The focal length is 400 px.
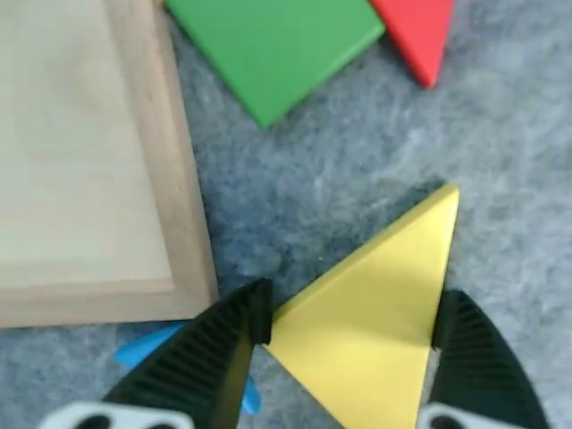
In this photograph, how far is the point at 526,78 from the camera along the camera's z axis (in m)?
0.09

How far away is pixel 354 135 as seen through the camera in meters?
0.10

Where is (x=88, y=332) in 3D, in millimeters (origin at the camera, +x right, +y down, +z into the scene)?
(-65, 37, 127)

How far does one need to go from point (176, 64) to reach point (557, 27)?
0.09m

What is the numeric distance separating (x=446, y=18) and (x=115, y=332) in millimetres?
125

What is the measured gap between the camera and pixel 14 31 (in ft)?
0.32

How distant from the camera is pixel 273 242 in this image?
11.2 cm

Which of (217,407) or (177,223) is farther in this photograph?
(177,223)

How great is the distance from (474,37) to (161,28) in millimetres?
71

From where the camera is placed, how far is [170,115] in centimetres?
9.5

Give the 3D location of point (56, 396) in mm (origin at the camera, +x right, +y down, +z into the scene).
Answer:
(-81, 62, 137)

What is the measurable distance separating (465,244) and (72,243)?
0.11 m

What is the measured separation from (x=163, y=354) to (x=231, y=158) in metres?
0.05

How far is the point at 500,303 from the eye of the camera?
113 mm

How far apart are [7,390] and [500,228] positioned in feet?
0.54

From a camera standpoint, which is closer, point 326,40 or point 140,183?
point 326,40

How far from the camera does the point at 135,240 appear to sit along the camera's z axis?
0.367 ft

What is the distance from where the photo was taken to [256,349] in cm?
12.5

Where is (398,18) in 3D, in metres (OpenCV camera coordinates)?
(0.021, -0.041, 0.085)

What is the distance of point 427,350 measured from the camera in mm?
110

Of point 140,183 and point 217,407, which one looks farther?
point 140,183
